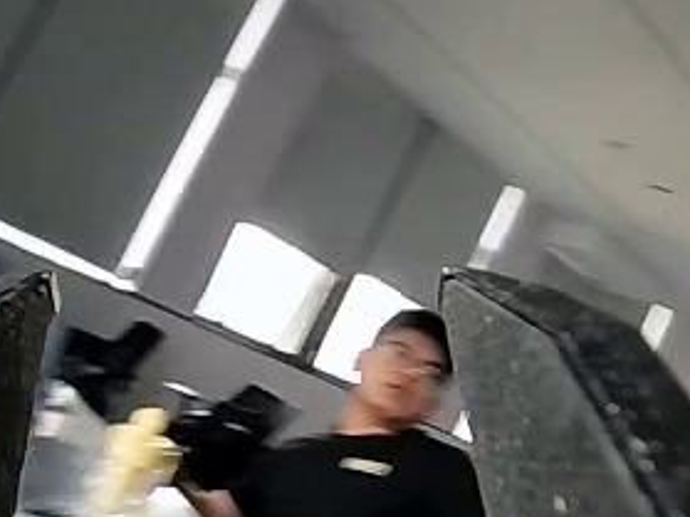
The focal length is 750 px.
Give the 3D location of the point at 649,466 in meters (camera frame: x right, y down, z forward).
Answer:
(0.023, 0.016, 0.062)

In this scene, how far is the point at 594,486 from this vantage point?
0.066 metres

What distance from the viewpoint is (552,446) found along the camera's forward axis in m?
0.072

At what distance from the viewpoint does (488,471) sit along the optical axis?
0.089 meters

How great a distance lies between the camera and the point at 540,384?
75 mm

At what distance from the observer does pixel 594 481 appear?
0.066 m

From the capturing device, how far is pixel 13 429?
8.3cm

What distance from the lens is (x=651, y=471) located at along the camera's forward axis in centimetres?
6.1

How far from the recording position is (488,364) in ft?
0.287

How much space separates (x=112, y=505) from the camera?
32.92 inches
